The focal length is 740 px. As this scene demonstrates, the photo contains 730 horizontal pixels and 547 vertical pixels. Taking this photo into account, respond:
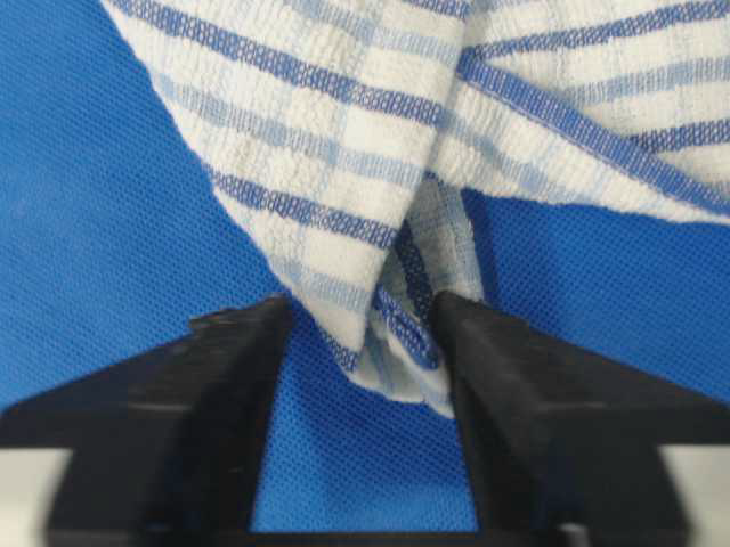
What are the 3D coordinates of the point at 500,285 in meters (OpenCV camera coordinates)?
(0.033, 0.000, 0.173)

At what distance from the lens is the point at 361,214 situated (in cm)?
14.5

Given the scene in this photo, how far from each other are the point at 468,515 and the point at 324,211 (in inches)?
3.18

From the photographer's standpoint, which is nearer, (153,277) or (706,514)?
(706,514)

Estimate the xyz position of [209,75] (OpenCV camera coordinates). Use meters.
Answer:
(-0.031, -0.043, 0.151)

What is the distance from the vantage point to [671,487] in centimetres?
7.7

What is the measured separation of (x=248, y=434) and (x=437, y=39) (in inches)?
3.43

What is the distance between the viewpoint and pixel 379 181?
0.477 ft

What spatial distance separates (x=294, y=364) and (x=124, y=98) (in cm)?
7.5

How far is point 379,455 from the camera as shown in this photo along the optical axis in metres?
0.175

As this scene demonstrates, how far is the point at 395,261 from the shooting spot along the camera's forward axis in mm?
159

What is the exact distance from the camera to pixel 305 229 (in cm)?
14.7

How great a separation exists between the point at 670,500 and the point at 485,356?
0.133 feet

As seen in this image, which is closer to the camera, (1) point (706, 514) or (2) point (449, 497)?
(1) point (706, 514)

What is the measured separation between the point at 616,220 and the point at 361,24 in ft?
0.245

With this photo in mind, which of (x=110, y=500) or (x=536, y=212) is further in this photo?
(x=536, y=212)

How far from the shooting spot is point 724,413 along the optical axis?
0.279ft

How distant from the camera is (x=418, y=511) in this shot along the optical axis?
0.175m

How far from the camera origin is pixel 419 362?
141 millimetres

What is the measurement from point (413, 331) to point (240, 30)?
69 mm

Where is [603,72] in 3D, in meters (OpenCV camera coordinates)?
(0.053, -0.046, 0.162)
